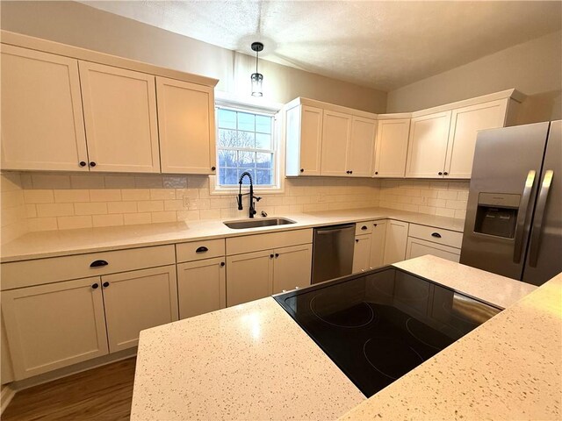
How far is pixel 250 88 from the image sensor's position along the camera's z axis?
2.52 m

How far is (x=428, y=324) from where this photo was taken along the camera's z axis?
32.9 inches

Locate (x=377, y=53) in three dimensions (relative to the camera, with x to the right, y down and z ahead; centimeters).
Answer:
(99, -162, 241)

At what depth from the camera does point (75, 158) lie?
1618 mm

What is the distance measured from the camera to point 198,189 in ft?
7.80

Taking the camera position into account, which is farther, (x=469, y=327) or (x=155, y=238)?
(x=155, y=238)

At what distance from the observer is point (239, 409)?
1.59ft

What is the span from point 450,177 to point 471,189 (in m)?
0.60

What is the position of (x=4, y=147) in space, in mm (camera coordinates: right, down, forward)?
(-1718, -391, 1449)

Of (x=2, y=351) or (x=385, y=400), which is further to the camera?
(x=2, y=351)

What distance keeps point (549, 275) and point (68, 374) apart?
3417mm

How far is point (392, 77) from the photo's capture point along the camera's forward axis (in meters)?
2.98

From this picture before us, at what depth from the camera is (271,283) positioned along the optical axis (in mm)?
2188

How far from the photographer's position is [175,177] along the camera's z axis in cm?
223

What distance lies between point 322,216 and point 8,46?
2756 millimetres

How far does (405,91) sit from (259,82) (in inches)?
87.4

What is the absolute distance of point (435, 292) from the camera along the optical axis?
1.03 metres

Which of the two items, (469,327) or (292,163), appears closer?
(469,327)

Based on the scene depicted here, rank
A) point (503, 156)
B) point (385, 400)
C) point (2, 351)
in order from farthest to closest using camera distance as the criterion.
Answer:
point (503, 156) > point (2, 351) > point (385, 400)

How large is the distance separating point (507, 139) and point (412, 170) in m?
1.11

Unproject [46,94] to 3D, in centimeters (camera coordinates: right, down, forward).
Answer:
(-150, -75, 150)

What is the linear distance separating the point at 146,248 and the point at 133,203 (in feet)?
2.22

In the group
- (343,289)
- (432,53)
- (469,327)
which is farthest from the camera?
(432,53)
